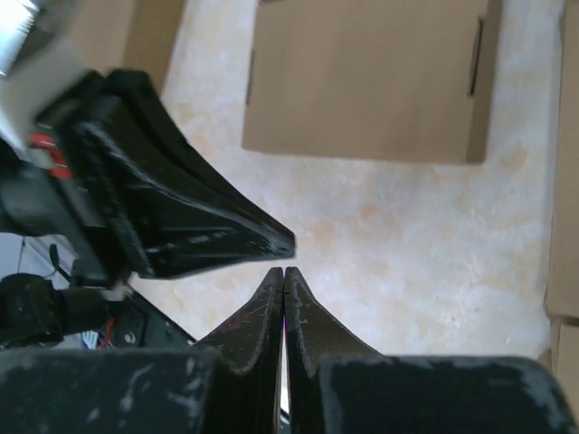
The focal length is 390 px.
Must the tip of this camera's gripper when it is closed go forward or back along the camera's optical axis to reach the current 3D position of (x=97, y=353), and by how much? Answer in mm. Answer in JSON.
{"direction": "back", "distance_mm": 115}

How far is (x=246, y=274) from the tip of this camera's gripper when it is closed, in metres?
0.261

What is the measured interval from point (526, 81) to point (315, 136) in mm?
152

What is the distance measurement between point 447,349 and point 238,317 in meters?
0.241

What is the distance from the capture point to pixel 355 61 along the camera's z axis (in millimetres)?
296

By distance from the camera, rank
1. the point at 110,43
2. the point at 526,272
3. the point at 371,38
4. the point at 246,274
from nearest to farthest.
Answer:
1. the point at 526,272
2. the point at 371,38
3. the point at 246,274
4. the point at 110,43

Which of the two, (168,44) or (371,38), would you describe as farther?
(168,44)

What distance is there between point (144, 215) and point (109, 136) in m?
0.050

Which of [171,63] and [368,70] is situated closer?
[368,70]

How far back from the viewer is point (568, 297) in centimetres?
21.2

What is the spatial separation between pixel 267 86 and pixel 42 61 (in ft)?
0.709

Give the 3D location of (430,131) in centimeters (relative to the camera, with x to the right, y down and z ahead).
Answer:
(9.5, -5.8, 26.2)

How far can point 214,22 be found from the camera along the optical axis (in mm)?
436

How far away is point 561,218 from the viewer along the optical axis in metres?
0.217

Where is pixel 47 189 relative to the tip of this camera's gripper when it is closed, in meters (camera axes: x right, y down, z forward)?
(-0.099, -0.033, 0.014)

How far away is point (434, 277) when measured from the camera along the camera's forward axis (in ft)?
0.952

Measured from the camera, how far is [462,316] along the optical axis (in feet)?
0.910

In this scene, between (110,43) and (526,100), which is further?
(110,43)

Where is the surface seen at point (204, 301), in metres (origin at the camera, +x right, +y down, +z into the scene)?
(-0.095, 0.095, 0.441)

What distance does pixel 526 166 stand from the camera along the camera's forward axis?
0.255 metres

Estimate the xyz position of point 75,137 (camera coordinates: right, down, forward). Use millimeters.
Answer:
(-85, -31, 156)

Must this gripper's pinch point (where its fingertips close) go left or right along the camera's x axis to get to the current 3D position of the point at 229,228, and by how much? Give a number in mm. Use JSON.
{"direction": "left", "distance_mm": 30}

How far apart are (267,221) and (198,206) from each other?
0.128ft

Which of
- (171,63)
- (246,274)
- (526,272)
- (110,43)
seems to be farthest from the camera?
(171,63)

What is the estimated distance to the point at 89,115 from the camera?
15.5cm

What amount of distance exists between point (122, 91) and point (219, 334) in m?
0.133

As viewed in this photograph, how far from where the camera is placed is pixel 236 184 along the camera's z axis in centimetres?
41.3
